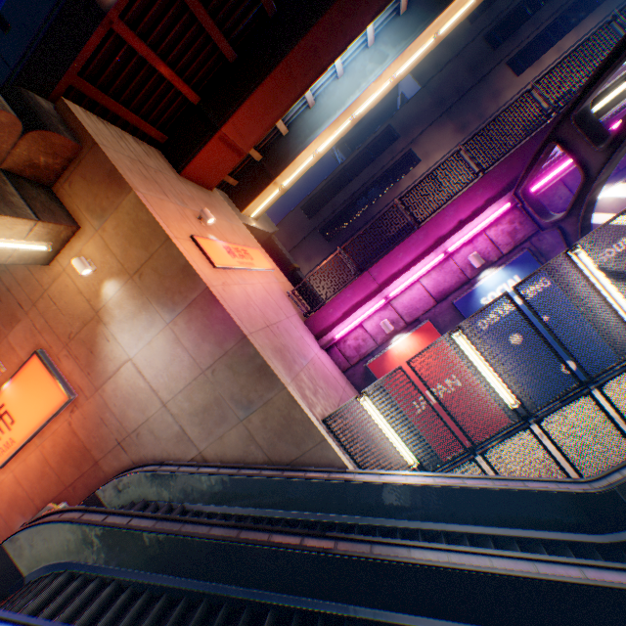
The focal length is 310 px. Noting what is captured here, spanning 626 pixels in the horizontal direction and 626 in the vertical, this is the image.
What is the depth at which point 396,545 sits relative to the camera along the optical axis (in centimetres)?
486

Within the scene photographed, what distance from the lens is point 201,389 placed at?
7805 mm

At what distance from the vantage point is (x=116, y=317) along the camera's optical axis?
8.13 meters

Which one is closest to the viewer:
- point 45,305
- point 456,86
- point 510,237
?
point 45,305

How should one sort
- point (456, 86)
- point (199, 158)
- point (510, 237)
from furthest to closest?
1. point (456, 86)
2. point (199, 158)
3. point (510, 237)

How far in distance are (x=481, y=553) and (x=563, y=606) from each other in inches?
39.6

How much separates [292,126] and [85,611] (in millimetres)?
17572

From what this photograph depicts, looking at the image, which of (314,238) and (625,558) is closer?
(625,558)

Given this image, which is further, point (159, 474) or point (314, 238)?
point (314, 238)

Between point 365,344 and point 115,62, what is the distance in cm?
1091

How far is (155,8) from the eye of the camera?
7.97 meters

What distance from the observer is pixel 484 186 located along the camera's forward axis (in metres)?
9.66

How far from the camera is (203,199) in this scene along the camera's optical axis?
11.6 meters

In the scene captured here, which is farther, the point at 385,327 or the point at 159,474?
the point at 385,327

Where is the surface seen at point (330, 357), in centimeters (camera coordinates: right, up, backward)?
(62, -161, -1132)

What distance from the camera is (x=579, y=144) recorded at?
570 centimetres

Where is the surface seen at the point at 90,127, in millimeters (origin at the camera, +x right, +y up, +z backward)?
(-5621, 4682, -7906)

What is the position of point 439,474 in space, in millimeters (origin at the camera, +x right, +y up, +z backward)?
(2640, -3374, -6523)

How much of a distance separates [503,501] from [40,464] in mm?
12285

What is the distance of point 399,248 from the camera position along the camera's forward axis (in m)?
10.4

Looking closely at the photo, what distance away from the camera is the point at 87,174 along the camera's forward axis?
7.84m

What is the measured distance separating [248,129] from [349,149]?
4922cm

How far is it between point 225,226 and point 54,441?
8.51 metres
